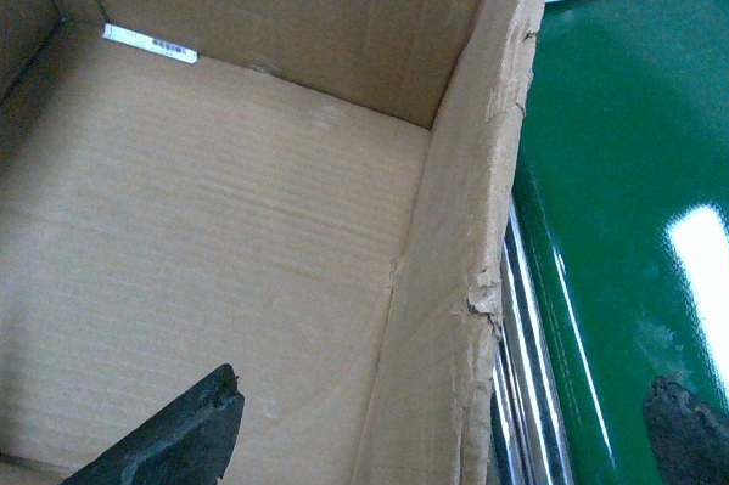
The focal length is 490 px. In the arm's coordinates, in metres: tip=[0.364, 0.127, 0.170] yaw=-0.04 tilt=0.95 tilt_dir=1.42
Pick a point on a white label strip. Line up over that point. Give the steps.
White label strip: pixel (115, 32)
Going straight down, the gripper lands at: (365, 444)
Error right in the image ~ -0.203 m
Error up in the image ~ 0.291 m
Image right, in the arm's axes = (cos(yaw), sin(yaw)) = (cos(-0.04), sin(-0.04)) = (0.999, -0.040)
Image up, in the arm's axes = (-sin(yaw), cos(yaw)) = (0.040, 0.999)
Move = error right * image right + error up * image up = -0.203 * (0.999, -0.040) + 0.291 * (0.040, 0.999) = (-0.191, 0.299) m
Target = tip + move = (0.364, 0.127) + (-0.191, 0.299) = (0.173, 0.426) m
Distance to move = sqrt((-0.191)**2 + 0.299**2) = 0.355 m
Already lined up (within 0.02 m)? 0.355 >= 0.02, so no
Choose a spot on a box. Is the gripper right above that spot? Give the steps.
Box: pixel (280, 207)
Going straight down, the gripper lands at: (365, 444)
Error right in the image ~ -0.064 m
Error up in the image ~ 0.159 m
Image right, in the arm's axes = (cos(yaw), sin(yaw)) = (cos(-0.04), sin(-0.04)) = (0.999, -0.040)
Image up, in the arm's axes = (-sin(yaw), cos(yaw)) = (0.040, 0.999)
Move = error right * image right + error up * image up = -0.064 * (0.999, -0.040) + 0.159 * (0.040, 0.999) = (-0.058, 0.161) m
Target = tip + move = (0.364, 0.127) + (-0.058, 0.161) = (0.306, 0.288) m
Distance to move = sqrt((-0.058)**2 + 0.161**2) = 0.171 m
Lined up (within 0.02 m)? 0.171 >= 0.02, so no
